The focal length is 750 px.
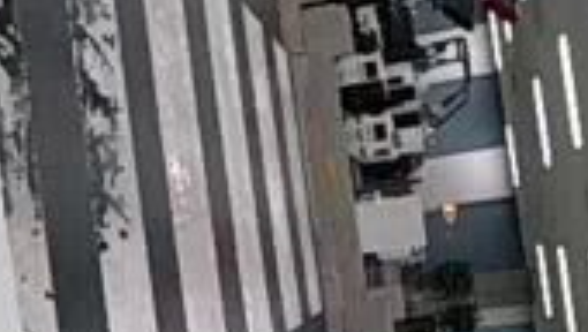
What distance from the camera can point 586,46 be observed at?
753.5cm

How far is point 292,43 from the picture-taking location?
261.32 inches

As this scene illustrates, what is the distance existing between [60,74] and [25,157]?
1.317 ft

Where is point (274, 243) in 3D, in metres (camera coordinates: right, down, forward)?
(-0.133, 0.526, 4.999)

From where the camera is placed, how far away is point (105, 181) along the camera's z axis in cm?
256.5

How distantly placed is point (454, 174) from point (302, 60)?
8015 millimetres

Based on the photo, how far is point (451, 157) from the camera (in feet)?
47.019

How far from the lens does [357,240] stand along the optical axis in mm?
7961

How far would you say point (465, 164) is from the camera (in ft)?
46.817

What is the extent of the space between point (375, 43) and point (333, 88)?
1.480 metres

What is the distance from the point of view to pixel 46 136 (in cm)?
222.1

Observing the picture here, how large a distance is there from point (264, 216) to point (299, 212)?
1.233 m

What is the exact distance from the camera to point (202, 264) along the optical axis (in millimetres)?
3418

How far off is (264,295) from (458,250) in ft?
33.534

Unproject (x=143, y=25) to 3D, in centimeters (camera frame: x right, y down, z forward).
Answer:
(-63.7, -58.3, 319.8)

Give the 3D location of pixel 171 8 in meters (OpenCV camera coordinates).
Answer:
(-0.589, -0.740, 3.630)

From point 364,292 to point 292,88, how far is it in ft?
7.935

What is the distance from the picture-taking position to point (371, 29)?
9.266 metres
